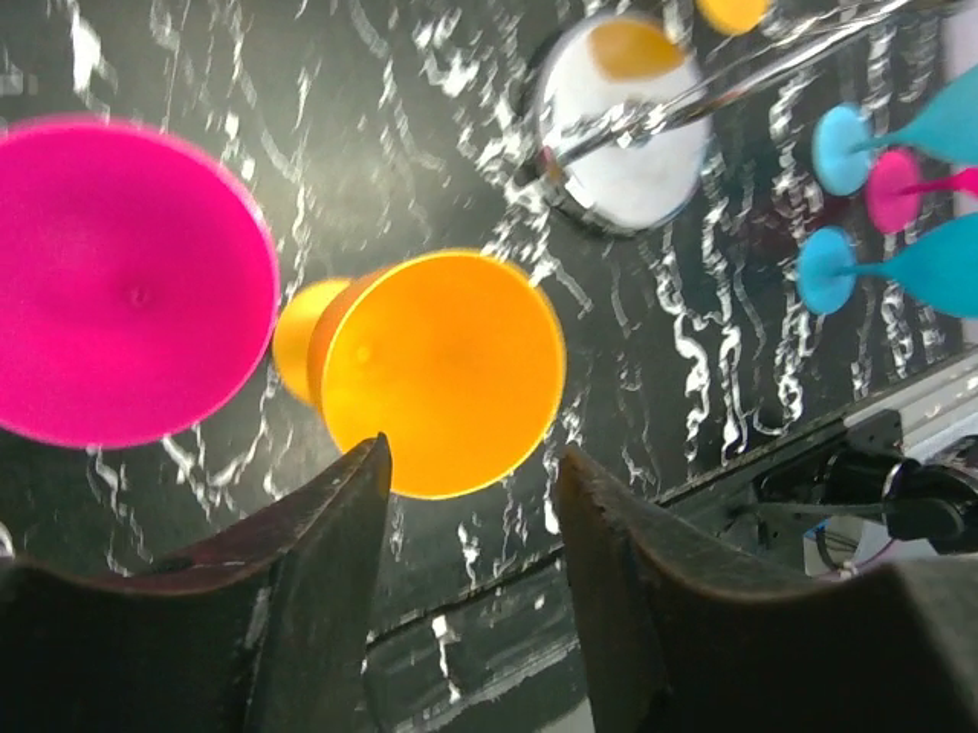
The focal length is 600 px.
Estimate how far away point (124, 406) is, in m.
0.171
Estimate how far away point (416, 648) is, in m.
0.384
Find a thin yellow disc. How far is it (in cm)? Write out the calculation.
Position in the image: (297, 321)
Endpoints: (286, 386), (319, 283)
Size in pixels = sqrt((319 - 286)**2 + (386 - 283)**2) = 108 px
True size ~ 6.0 cm
Distance = focal length * true size / size in pixels = 600 * 6.0 / 108 = 33.3 cm
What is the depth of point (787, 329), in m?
0.505
